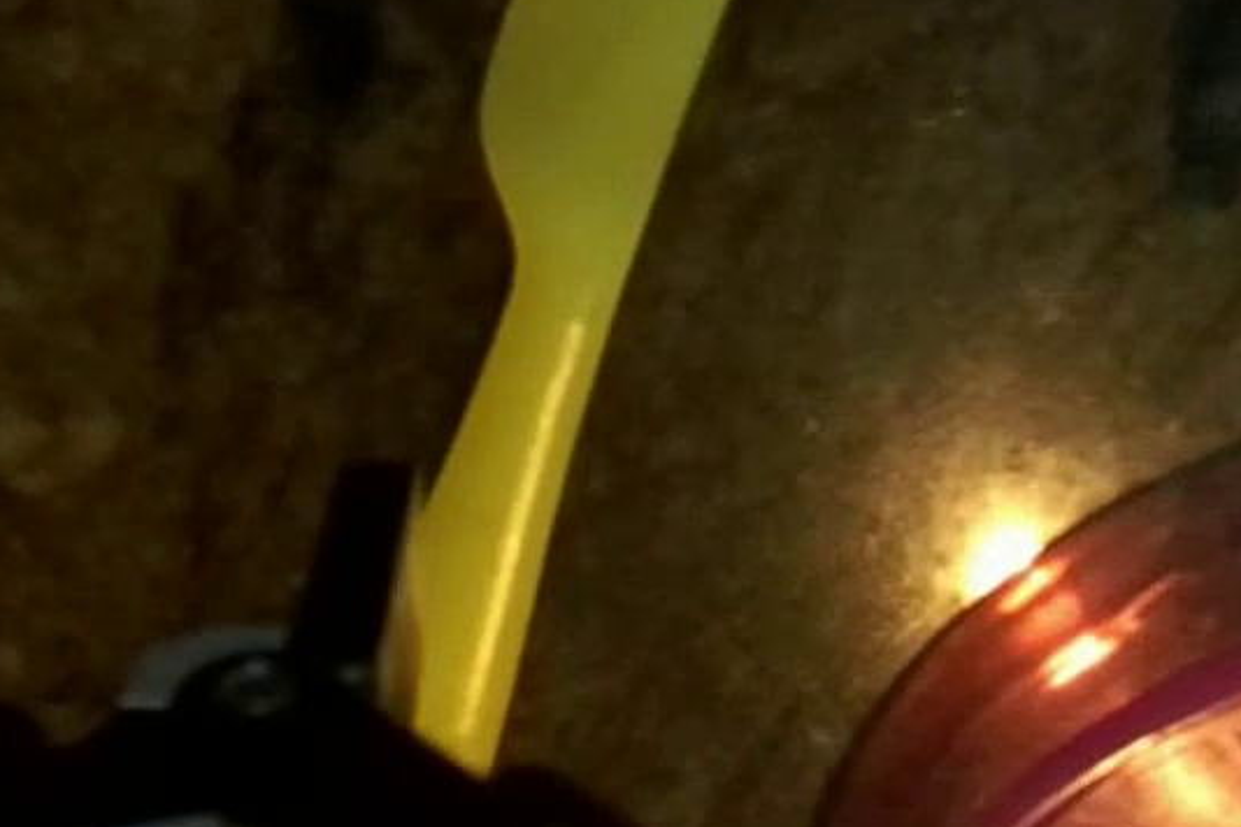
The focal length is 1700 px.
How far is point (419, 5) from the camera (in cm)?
19.1
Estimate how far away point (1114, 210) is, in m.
0.192
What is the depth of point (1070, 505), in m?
0.208
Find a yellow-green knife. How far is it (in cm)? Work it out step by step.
Pixel: (619, 12)
Opposite edges: (482, 86), (670, 153)
Size in the image = sqrt((670 - 482)^2 + (153 - 86)^2) = 200 px
Physical size: about 2.3 cm
Depth = focal length * physical size / size in the image = 1700 * 2.3 / 200 = 19.5 cm
